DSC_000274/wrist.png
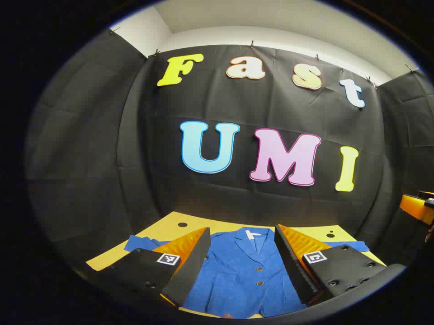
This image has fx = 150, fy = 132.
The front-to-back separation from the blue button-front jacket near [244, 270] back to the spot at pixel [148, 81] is forty-seven centimetres.
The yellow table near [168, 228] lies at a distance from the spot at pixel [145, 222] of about forty-one centimetres.
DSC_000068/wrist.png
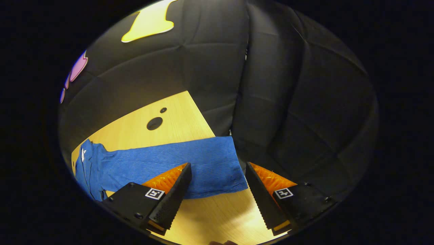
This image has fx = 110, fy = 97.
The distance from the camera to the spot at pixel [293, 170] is forty-eight centimetres.
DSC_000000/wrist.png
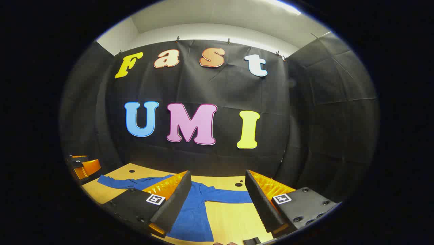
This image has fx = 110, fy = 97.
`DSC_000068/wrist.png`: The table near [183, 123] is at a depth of twenty-seven centimetres.
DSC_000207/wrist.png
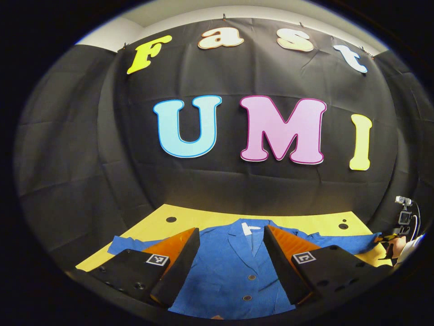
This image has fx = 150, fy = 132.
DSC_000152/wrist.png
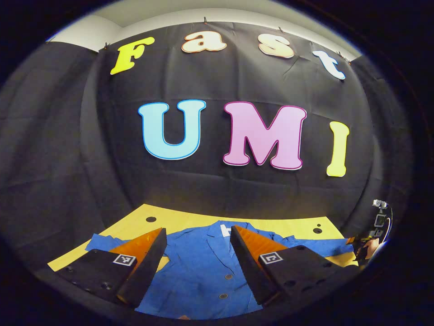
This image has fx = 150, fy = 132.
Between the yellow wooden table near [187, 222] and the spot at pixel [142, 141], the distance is fifty-three centimetres.
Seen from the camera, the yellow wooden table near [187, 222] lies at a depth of sixty-six centimetres.
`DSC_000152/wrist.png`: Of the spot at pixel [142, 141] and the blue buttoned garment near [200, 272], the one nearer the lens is the blue buttoned garment near [200, 272].
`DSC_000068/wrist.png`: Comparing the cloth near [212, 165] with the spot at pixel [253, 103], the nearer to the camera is the cloth near [212, 165].
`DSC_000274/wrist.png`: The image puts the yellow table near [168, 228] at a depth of sixty-eight centimetres.
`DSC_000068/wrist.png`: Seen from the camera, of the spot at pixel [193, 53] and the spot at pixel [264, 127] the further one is the spot at pixel [264, 127].
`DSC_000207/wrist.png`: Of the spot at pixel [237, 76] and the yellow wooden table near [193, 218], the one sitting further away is the yellow wooden table near [193, 218].
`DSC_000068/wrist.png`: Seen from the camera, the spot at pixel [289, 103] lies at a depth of thirty-seven centimetres.
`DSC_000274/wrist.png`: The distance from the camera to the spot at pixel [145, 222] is ninety-four centimetres.
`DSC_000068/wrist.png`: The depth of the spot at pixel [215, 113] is fifty-seven centimetres.
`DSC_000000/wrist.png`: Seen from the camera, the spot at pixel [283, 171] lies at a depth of seventy-five centimetres.
